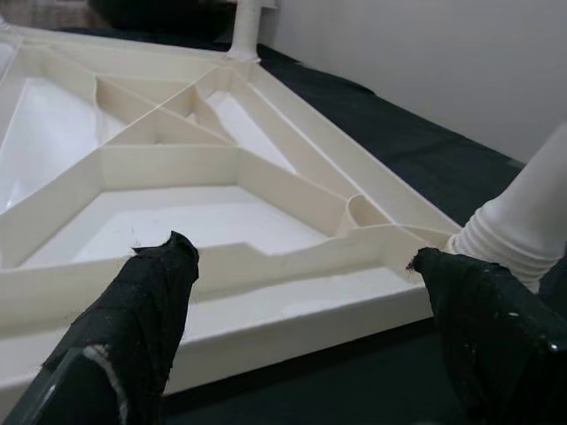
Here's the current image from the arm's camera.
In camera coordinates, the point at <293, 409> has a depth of 140 millimeters.
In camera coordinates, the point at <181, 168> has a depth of 249 millimeters.
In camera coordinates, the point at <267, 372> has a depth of 151 millimeters.
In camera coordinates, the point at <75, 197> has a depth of 207 millimeters.
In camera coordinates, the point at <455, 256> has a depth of 92 millimeters.
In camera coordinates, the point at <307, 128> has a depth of 339 millimeters.
